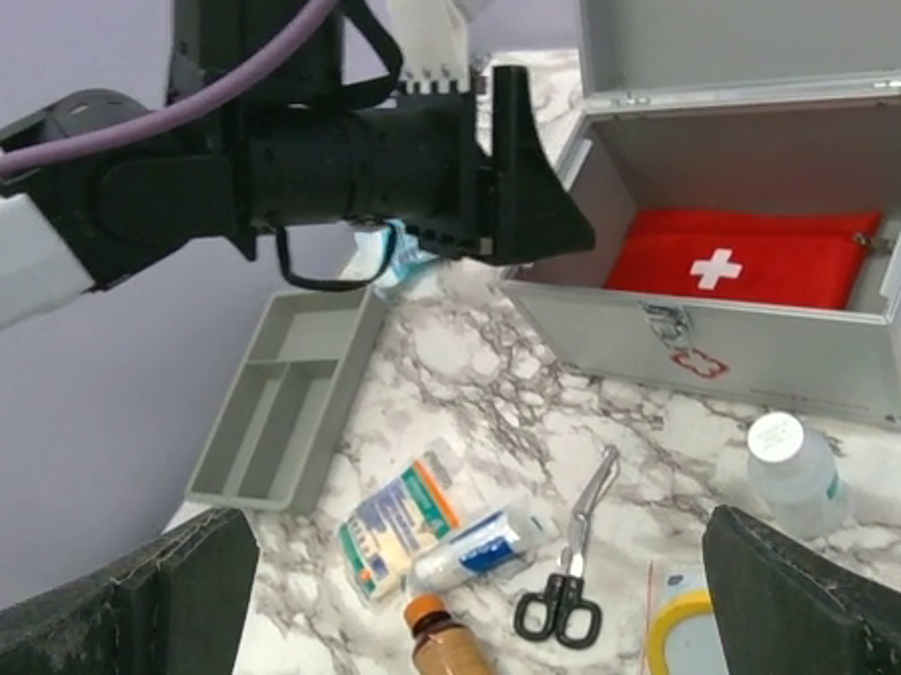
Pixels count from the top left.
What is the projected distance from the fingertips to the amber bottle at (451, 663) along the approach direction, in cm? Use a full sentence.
The forward offset of the amber bottle at (451, 663) from the gripper's fingertips along the approach axis is 12.7 cm.
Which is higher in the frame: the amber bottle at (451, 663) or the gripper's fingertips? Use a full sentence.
In the frame, the gripper's fingertips appear higher than the amber bottle at (451, 663).
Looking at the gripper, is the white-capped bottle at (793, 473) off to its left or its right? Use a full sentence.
In this image, the white-capped bottle at (793, 473) sits on the gripper's right.
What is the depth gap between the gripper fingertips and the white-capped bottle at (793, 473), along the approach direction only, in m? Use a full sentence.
To be level with the white-capped bottle at (793, 473), the gripper must still advance 0.163 m.
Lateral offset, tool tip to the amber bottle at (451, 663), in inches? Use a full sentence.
Measured left/right from the fingertips, the amber bottle at (451, 663) sits 1.1 in left.
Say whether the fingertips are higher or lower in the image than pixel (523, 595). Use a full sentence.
The fingertips are higher in the image.
